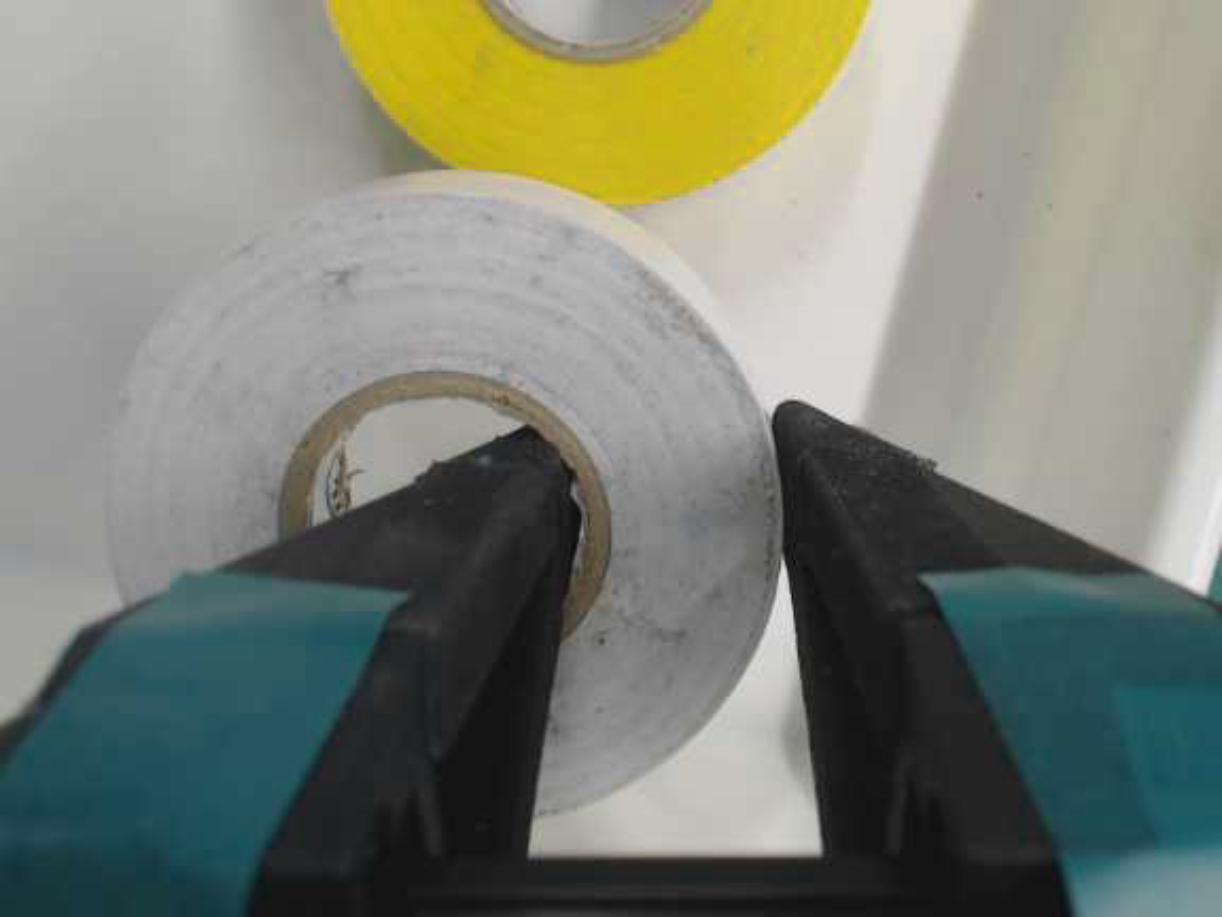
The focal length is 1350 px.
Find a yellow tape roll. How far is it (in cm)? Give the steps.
Position in the image: (643, 122)
Edge pixels: (348, 50), (847, 50)
Size in pixels = 847 - 348 = 499 px
Actual size ≈ 6.6 cm
Depth = focal length × actual size / size in pixels = 1350 × 6.6 / 499 = 17.9 cm
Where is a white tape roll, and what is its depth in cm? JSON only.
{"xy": [516, 285], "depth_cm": 12.6}
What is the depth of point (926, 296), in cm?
20.3
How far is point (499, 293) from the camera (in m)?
0.126
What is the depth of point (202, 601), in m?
0.086
